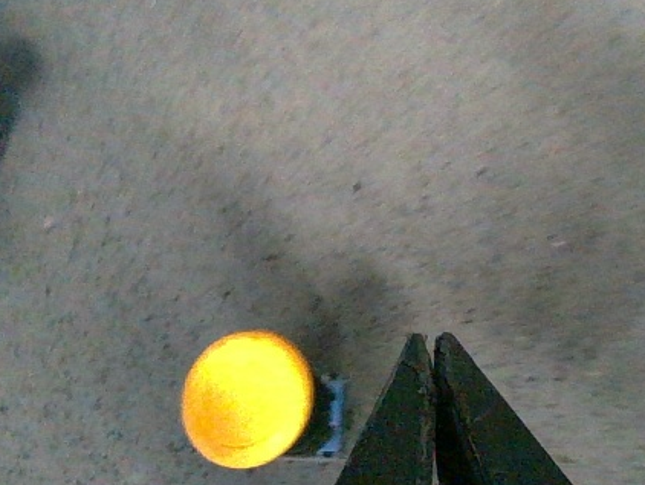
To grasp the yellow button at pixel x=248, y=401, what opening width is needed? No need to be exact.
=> about 4 cm
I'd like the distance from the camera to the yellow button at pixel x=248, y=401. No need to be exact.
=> about 17 cm
